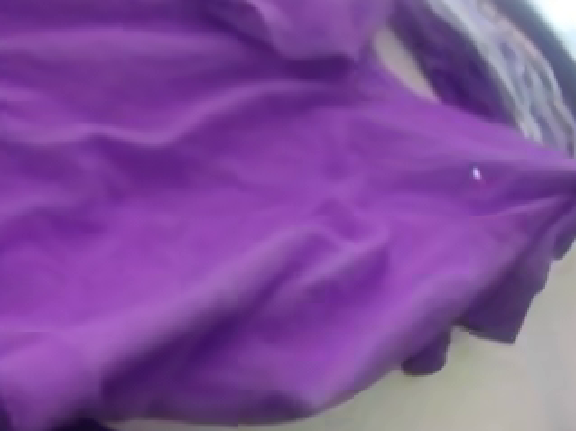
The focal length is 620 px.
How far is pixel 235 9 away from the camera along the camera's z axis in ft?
1.291

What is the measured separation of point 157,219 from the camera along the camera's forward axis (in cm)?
29.2

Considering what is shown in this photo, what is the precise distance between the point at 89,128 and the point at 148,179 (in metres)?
0.039

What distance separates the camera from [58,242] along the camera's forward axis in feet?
0.818

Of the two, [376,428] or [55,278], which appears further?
[376,428]

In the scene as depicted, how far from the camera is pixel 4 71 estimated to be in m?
0.271

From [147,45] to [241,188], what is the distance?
0.096m

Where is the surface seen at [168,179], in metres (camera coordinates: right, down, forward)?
(-0.060, -0.018, 0.311)

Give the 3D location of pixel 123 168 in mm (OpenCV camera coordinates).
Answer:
(-79, -23, 293)

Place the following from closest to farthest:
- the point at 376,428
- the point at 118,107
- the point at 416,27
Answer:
the point at 118,107
the point at 376,428
the point at 416,27

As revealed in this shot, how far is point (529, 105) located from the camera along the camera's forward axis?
1.992ft

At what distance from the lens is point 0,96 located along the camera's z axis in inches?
10.23

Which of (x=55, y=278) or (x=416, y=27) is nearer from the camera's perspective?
(x=55, y=278)

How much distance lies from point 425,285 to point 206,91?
0.166 metres

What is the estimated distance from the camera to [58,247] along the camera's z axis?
24.8cm

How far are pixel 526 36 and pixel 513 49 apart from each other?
1.9 centimetres

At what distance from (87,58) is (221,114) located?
0.084 metres

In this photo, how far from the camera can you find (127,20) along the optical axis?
1.132 feet

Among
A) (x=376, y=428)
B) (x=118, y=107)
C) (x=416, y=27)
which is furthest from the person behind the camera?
(x=416, y=27)

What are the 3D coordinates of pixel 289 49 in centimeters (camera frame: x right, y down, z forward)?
(0.6, -11.0, 41.5)

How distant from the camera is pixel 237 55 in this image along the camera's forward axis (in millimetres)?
391

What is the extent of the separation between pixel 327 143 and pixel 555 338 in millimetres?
384

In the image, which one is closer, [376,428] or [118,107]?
[118,107]
